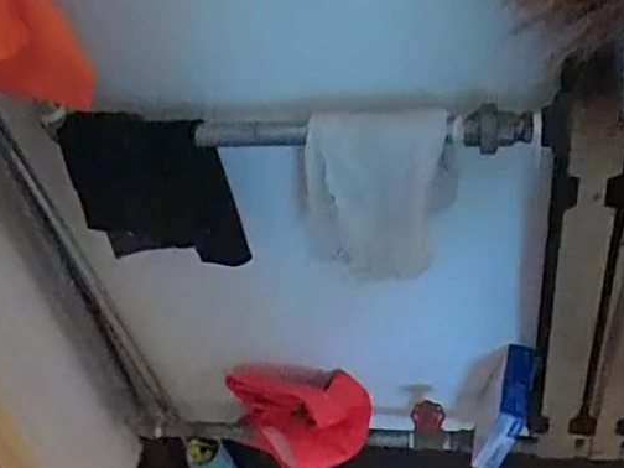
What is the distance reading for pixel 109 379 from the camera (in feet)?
3.93

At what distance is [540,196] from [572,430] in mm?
416

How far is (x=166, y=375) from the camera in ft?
4.05

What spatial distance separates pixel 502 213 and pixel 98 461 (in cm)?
84.4

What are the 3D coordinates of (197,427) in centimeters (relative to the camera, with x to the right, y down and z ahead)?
(-19.2, 32.5, 129.3)

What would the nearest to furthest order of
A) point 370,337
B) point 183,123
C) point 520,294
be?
point 183,123, point 520,294, point 370,337

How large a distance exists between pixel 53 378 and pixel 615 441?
811 millimetres

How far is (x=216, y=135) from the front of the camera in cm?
84.0

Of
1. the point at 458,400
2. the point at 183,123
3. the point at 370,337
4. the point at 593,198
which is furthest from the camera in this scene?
the point at 458,400

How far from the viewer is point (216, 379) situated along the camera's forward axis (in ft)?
4.03

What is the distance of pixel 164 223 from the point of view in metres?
0.92

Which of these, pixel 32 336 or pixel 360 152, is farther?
pixel 32 336

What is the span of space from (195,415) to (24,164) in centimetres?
53.4

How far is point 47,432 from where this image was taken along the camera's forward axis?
48.40 inches

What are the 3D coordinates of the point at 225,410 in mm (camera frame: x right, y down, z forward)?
(-141, 289, 1265)

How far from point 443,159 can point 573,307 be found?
0.860ft

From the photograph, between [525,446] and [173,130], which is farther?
[525,446]

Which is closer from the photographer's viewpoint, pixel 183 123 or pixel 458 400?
pixel 183 123

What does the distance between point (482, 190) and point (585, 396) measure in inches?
14.73

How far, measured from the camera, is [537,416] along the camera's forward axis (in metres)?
1.04

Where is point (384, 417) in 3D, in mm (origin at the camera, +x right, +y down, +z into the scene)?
(119, 302, 1261)

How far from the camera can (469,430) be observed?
122.1cm

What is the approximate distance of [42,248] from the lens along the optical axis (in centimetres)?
99.9
